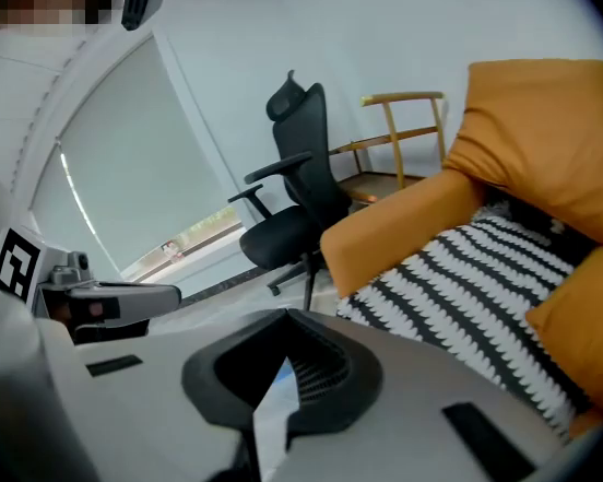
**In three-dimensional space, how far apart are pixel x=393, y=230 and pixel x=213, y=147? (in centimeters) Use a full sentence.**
The Euclidean distance from pixel x=393, y=230 to pixel x=213, y=147 measures 115.0 centimetres.

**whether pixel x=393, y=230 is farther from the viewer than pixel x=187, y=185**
Nope.

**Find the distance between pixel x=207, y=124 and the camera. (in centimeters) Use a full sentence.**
The distance between the lens and pixel x=207, y=124 is 85.1 centimetres.

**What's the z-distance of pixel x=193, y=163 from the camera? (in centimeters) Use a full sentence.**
The distance from the camera to pixel x=193, y=163 comes out to 106.1 centimetres.

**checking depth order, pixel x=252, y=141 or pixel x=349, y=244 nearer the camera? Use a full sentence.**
Comparing how far pixel x=252, y=141 and pixel x=349, y=244 are from the camera, the nearer is pixel x=349, y=244.

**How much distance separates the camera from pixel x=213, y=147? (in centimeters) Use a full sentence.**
The distance between the lens and pixel x=213, y=147 is 92.3 centimetres.

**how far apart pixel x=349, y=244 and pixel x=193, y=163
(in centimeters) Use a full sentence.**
Pixel x=349, y=244 and pixel x=193, y=163 sit about 132.1 centimetres from each other.

